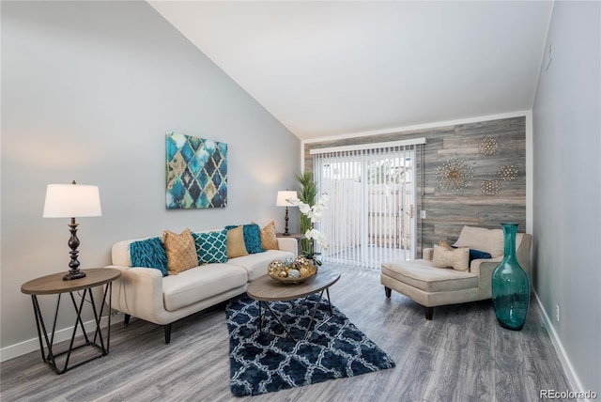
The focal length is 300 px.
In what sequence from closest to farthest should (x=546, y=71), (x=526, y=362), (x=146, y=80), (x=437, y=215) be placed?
(x=526, y=362), (x=546, y=71), (x=146, y=80), (x=437, y=215)

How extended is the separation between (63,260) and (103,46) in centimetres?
212

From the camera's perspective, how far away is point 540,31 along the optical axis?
2.80 meters

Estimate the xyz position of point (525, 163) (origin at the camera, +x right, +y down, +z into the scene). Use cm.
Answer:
(300, -49, 397)

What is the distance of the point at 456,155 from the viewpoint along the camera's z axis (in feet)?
14.5

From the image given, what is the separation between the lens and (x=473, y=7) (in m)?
2.71

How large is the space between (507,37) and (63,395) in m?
4.70

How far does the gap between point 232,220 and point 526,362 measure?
367 centimetres

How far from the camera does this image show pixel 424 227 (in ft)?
15.4

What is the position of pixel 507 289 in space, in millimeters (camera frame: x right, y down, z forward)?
(1942, 832, 2797)

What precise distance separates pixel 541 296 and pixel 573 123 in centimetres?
217

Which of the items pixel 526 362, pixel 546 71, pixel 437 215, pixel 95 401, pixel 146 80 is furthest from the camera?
pixel 437 215

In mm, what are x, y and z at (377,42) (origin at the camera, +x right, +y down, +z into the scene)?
(866, -1769, 3334)

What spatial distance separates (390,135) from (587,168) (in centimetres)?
356

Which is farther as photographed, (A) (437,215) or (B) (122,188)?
(A) (437,215)

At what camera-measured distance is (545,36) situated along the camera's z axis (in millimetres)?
2832

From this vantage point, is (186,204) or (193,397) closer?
(193,397)

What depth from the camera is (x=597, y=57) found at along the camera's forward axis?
56.9 inches

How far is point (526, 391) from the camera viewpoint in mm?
1920

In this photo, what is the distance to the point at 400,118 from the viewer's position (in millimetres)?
4691

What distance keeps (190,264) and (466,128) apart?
4.20m

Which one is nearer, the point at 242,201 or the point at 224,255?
the point at 224,255

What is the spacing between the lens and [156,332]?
2877 mm
